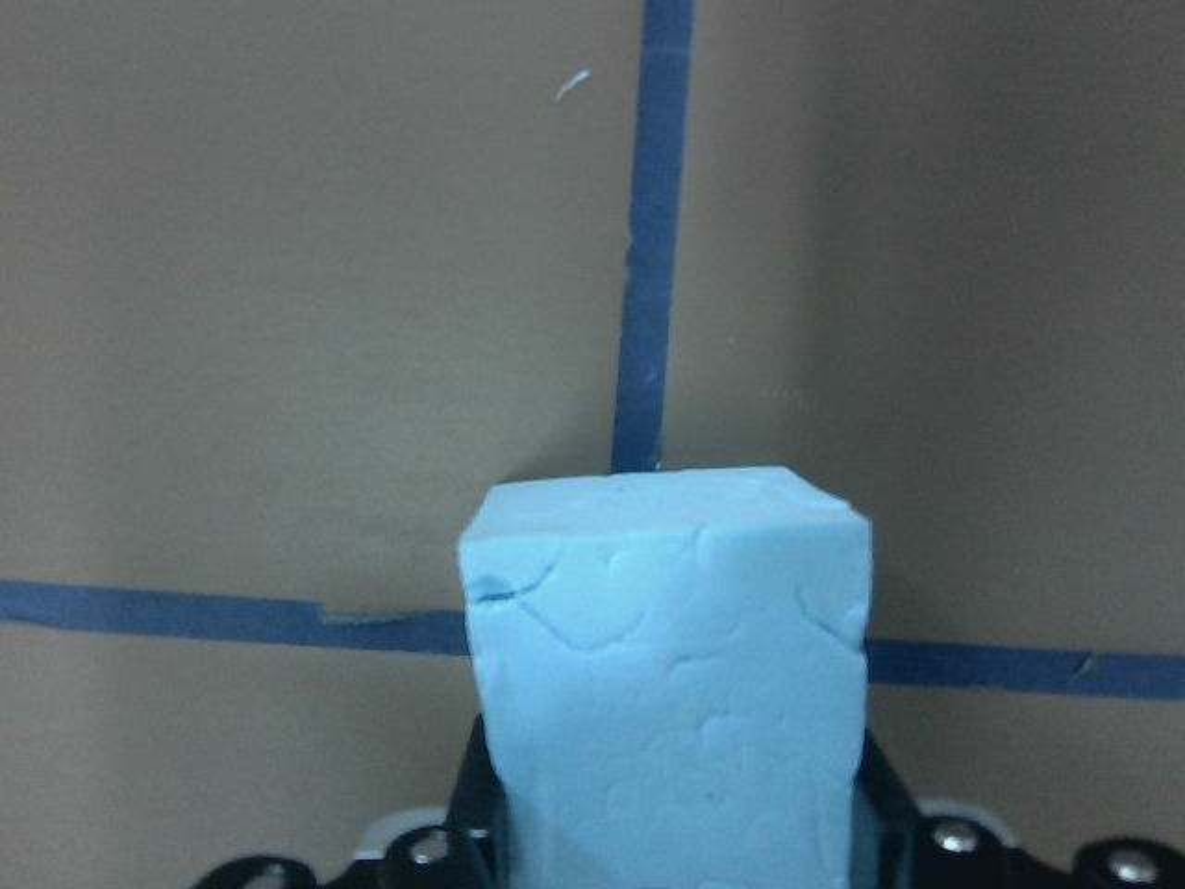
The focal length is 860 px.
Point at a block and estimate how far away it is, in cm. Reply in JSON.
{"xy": [669, 621], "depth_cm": 12.8}
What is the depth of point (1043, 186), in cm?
17.5
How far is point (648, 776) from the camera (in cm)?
13.3
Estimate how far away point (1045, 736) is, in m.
0.19
